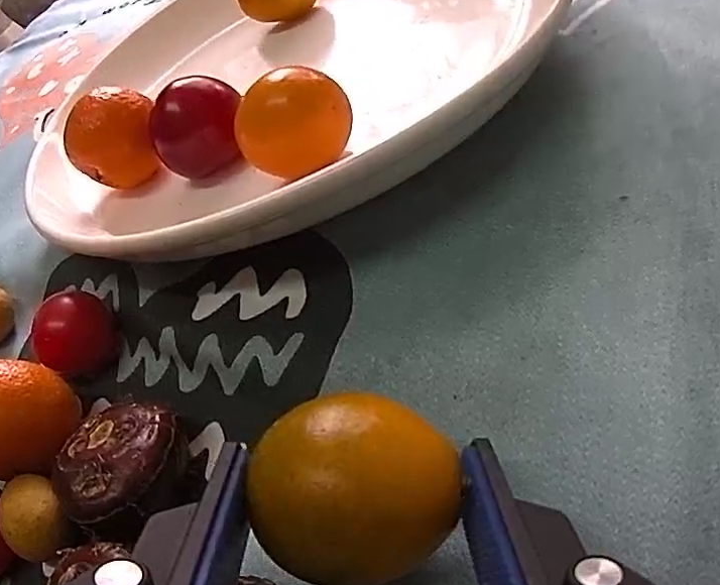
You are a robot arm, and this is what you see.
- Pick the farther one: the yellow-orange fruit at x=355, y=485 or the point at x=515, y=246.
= point at x=515, y=246
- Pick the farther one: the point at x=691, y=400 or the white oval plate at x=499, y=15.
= white oval plate at x=499, y=15
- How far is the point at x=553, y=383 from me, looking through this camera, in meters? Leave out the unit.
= 0.14
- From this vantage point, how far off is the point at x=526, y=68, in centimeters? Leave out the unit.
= 17
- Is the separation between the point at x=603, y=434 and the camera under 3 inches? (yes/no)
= No
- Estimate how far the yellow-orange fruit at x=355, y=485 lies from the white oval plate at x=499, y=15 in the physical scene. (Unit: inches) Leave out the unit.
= 8
